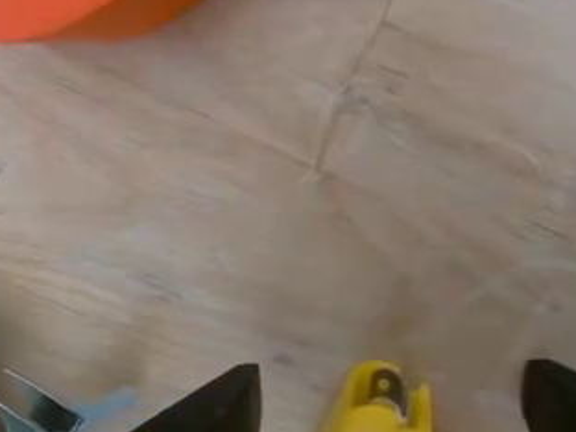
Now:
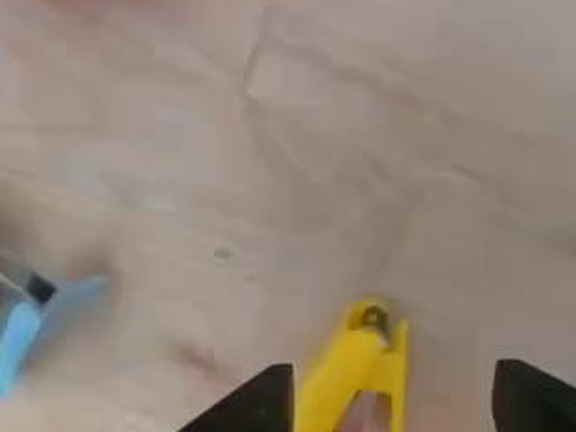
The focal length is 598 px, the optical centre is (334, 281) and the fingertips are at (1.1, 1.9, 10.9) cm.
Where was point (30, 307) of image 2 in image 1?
out of view
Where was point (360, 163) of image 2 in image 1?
[466, 250]
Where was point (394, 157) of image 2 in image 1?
[510, 244]
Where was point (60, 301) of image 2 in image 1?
[83, 429]
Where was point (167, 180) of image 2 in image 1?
[215, 269]
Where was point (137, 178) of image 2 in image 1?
[177, 267]
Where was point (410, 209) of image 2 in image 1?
[529, 308]
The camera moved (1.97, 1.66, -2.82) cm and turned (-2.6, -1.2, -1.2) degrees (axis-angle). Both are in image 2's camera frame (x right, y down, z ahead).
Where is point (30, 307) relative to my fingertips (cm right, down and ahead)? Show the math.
Same point in image 1: out of view, so can't triangulate
Depth by eye ≈ 13.1 cm
Right of the camera = (x - centre x) × depth / focal length = (30 - 334) × 13.1 / 598 = -6.7 cm
Down from the camera = (y - centre y) × depth / focal length = (307 - 281) × 13.1 / 598 = 0.6 cm
From the fingertips = (right, down, depth) - fingertips = (-6.7, 0.6, 13.1) - (1.1, 1.9, 10.9) = (-7.8, -1.3, 2.2) cm
Between the fingers? no
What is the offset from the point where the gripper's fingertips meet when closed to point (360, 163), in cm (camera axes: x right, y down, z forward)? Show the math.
Same point in image 1: (466, 250)
Lens distortion: small
Corrected for the turn = (466, 250) rotated by (2.6, 1.2, 1.2) degrees = (481, 225)
Shift in x = 481 - 360 = 121 px
Pixels from centre = 481 - 334 = 147 px
Depth = (focal length × move right - pixels from centre × move ahead) / shift = (598 × 1.97 - 147 × (-2.82)) / 121 = (1178.06 - (-414.54)) / 121 = 1592.6 / 121 = 13.2 cm
Right of the camera = (x - centre x) × depth / focal length = (360 - 334) × 13.2 / 598 = 0.6 cm
Down from the camera = (y - centre y) × depth / focal length = (163 - 281) × 13.2 / 598 = -2.6 cm
From the fingertips = (right, down, depth) - fingertips = (0.6, -2.6, 13.2) - (1.1, 1.9, 10.9) = (-0.5, -4.5, 2.3) cm
Between the fingers? no
